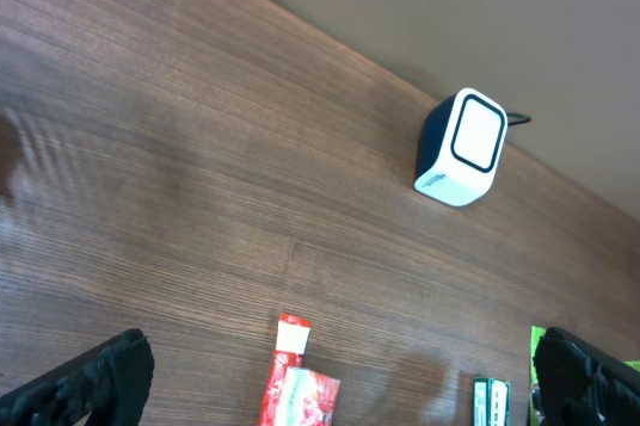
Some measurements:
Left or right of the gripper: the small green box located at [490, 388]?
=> Right, I think.
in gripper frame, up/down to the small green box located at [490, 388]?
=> Looks like 31.2 centimetres down.
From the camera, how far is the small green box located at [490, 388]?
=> It's roughly 45.2 centimetres from the lens.
